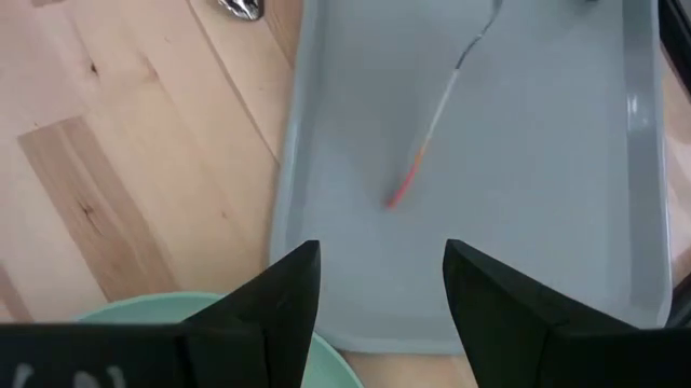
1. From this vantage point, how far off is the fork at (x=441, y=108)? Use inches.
The depth is 12.1 inches.
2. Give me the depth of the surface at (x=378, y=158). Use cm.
The surface at (x=378, y=158) sits about 28.2 centimetres away.
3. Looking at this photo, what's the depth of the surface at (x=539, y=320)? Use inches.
Approximately 2.4 inches.
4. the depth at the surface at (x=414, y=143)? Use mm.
It's roughly 294 millimetres from the lens.
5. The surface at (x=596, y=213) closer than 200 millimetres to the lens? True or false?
false
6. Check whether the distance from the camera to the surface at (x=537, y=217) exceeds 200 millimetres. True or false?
true
